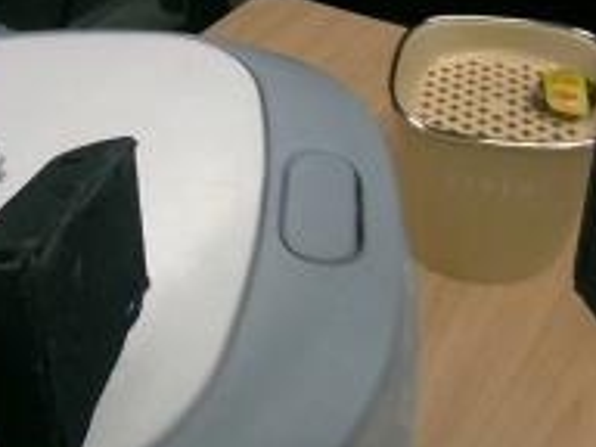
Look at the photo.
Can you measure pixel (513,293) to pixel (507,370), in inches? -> They're about 2.5in apart.
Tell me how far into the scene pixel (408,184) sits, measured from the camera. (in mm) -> It's roughly 436mm from the lens.
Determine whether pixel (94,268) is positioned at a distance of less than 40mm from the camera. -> no
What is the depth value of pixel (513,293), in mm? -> Around 464mm.
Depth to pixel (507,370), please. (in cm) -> Looks like 42.2cm.
